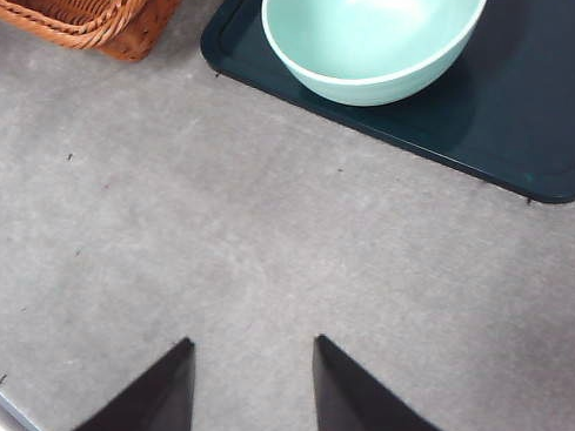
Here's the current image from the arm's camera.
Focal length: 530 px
Identify the direction, left or right, in which the dark tray located at (x=520, y=116) must move to be horizontally centred in the picture.
(A) left
(B) right

A

Should the gripper be moved down or up in the picture so that it moves away from the teal bowl located at (x=366, y=22)?
(A) down
(B) up

A

Taking the dark tray located at (x=520, y=116) as the fixed target, in which direction, right or left, must the teal bowl located at (x=366, y=22) travel within the frame?
(A) left
(B) right

B

Which way does the teal bowl located at (x=366, y=22) have to go in the picture to reach the dark tray located at (x=520, y=116)? Up or down?
(A) down
(B) up

A

If the gripper moves 10 cm straight forward, do its fingertips overshoot the position level with the teal bowl located at (x=366, y=22)?
(A) Yes
(B) No

B

Would moving the gripper ahead by 8.9 cm carry its fingertips past the dark tray located at (x=520, y=116)?
(A) No
(B) Yes

A

